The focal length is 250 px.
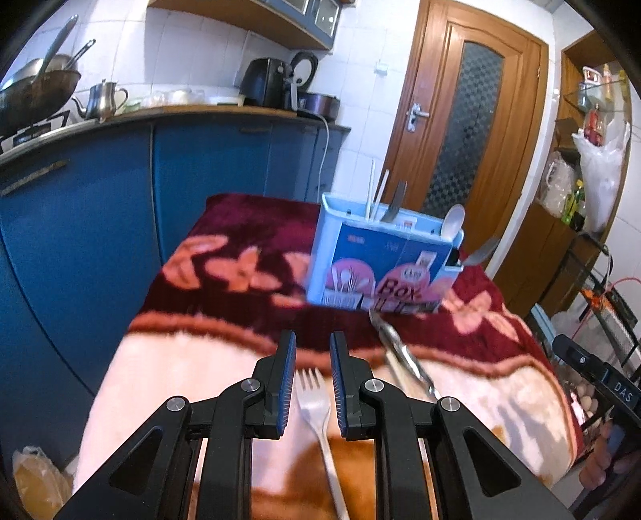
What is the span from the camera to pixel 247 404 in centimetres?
6.8

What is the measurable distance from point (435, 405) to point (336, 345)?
5.2cm

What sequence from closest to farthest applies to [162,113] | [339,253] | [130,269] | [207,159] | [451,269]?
[339,253]
[451,269]
[162,113]
[130,269]
[207,159]

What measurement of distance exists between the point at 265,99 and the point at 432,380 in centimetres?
115.1

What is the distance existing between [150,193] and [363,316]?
0.520 metres

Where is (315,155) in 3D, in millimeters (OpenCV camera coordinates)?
(-1, -588, 1131)

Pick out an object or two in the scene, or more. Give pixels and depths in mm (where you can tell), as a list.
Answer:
- light blue utensil box [381,260]: 238 mm
- white spoon [452,220]: 286 mm
- metal utensil [405,355]: 230 mm
- wok [36,95]
- wooden door [468,132]: 1028 mm
- white fork [320,419]: 169 mm

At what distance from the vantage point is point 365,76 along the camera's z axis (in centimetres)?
111.3

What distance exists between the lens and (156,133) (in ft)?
1.272

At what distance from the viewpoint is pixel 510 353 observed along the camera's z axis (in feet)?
0.841

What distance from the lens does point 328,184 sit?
148.1cm

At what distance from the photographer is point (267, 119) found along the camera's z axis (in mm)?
700

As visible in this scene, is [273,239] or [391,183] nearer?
[273,239]

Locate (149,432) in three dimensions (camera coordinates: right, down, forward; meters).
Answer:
(-0.047, 0.045, 0.048)

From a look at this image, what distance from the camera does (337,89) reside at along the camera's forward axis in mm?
1220

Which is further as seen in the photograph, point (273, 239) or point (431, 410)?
point (273, 239)

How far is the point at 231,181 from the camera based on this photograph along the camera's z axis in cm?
70.3

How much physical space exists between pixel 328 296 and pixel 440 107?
54.97 inches
